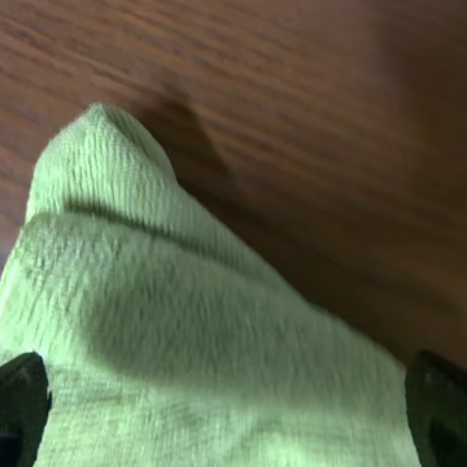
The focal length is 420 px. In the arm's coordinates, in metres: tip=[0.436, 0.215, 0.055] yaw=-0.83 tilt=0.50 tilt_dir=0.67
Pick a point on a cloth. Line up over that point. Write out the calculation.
Cloth: at (212, 375)
Where the gripper would land: (216, 352)
Error right in the picture: about -0.001 m
Error up in the picture: about -0.007 m
Picture right, in the arm's axes = (cos(yaw), sin(yaw)) = (cos(-0.83), sin(-0.83)) = (0.675, -0.738)
Picture up, in the arm's axes = (-sin(yaw), cos(yaw)) = (0.738, 0.675)
Move = error right * picture right + error up * picture up = -0.001 * (0.675, -0.738) + (-0.007) * (0.738, 0.675) = (-0.006, -0.004) m
Target = tip + move = (0.436, 0.215) + (-0.006, -0.004) = (0.430, 0.211) m
Distance to move = sqrt((-0.006)^2 + (-0.004)^2) = 0.007 m
Lined up to begin with (within 0.02 m)? 0.007 < 0.02, so yes
